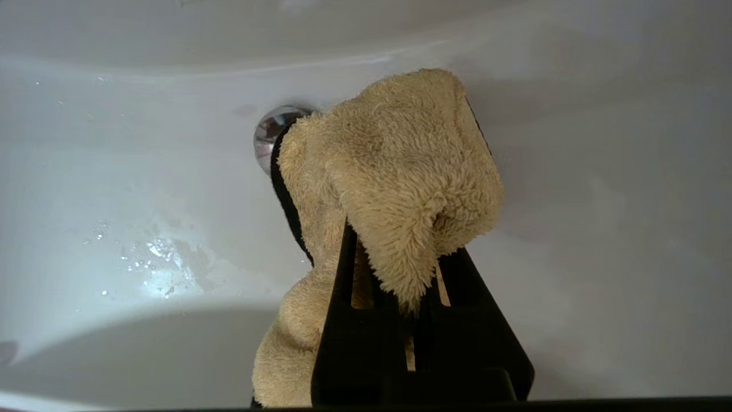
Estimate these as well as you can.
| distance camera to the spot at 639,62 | 20.1 cm. |
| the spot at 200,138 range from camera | 37.2 cm. |
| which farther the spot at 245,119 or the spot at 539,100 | The spot at 245,119. |
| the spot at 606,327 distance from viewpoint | 24.4 cm. |
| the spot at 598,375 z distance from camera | 25.1 cm. |
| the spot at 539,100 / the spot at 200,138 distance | 31.1 cm. |
